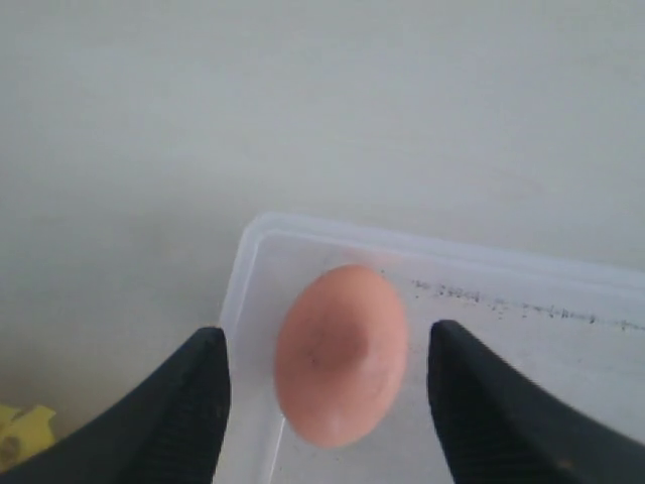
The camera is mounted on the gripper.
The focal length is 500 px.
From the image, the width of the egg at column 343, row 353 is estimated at 4.3 centimeters.
